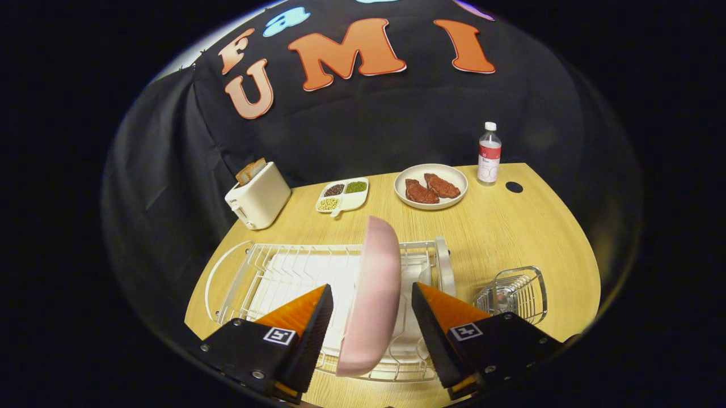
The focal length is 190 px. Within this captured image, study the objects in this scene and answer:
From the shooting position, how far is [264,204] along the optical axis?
47.4 centimetres

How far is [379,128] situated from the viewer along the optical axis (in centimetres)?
55.1

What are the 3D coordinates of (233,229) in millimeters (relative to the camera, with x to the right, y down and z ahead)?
(-508, 75, 560)

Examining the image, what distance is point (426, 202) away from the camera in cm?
40.7

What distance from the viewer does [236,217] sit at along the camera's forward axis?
801 mm

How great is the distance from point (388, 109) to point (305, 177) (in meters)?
0.472

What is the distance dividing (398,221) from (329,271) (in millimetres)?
188

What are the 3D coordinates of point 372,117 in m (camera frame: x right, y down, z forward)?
(0.013, -0.348, 0.523)

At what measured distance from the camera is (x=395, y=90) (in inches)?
17.37

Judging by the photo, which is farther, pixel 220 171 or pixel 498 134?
pixel 220 171

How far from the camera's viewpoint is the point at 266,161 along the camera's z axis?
2.403ft

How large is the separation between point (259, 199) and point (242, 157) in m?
0.494

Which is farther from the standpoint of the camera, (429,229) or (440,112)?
(440,112)

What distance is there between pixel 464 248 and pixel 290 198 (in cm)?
55.6

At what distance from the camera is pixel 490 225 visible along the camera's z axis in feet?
1.064

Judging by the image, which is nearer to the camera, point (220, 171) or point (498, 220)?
point (498, 220)

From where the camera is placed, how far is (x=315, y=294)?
0.403 ft
